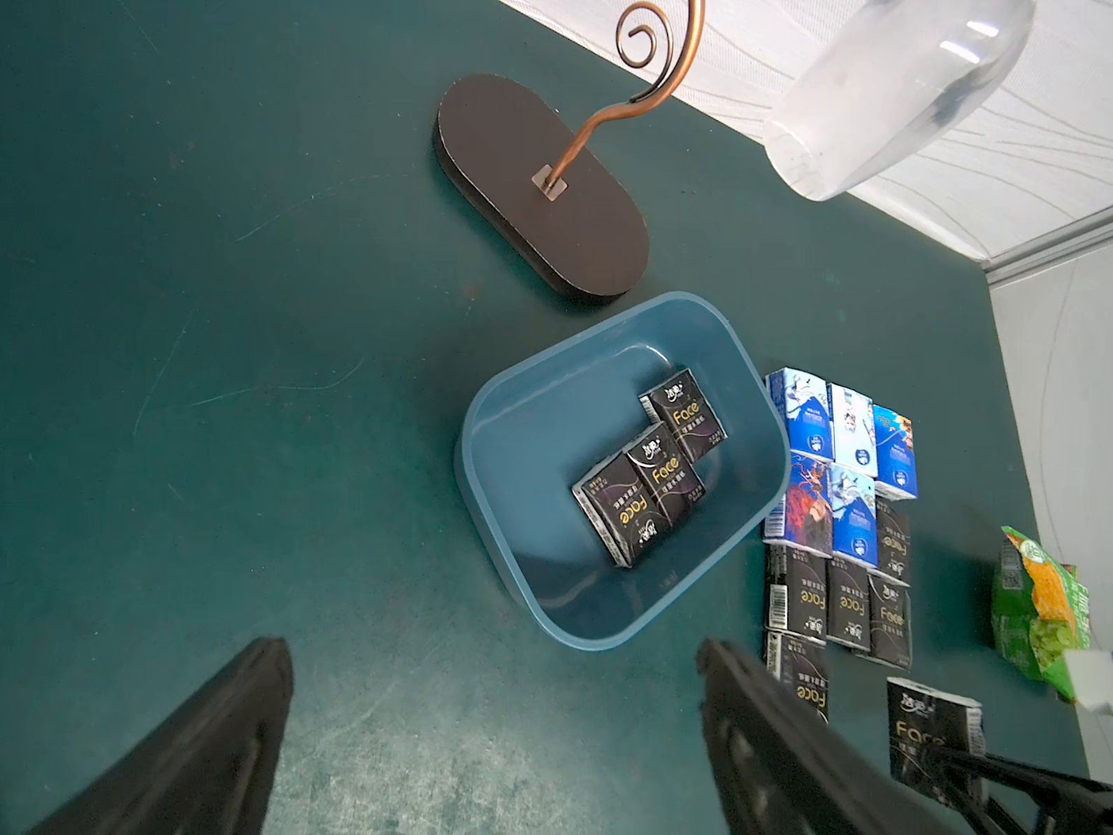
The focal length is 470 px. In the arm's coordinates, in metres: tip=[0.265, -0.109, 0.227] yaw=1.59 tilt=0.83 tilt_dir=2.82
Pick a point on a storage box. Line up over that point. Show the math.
Storage box: pixel (529, 433)
Going straight down, the gripper lands at: (378, 598)
Offset right in the picture ≈ 0.101 m
Offset up in the picture ≈ 0.106 m
Picture right, in the arm's axes = (cos(yaw), sin(yaw)) = (cos(1.59), sin(1.59)) = (-0.019, 1.000)
Picture up, in the arm's axes = (-sin(yaw), cos(yaw)) = (-1.000, -0.019)
Move = offset right * picture right + offset up * picture up = 0.101 * (-0.019, 1.000) + 0.106 * (-1.000, -0.019) = (-0.108, 0.099) m
Target = tip + move = (0.265, -0.109) + (-0.108, 0.099) = (0.157, -0.010) m
Distance to move = sqrt((-0.108)^2 + 0.099^2) = 0.147 m
Lined up before moving (within 0.02 m)? 0.147 >= 0.02, so no
